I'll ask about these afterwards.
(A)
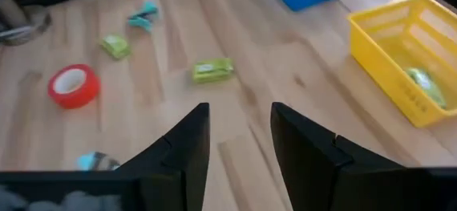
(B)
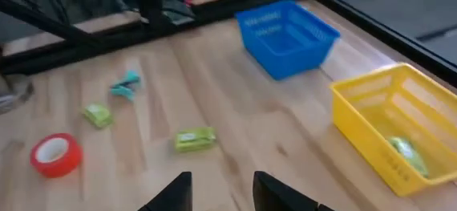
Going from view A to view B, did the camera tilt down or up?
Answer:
Up
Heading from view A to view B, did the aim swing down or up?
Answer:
Up
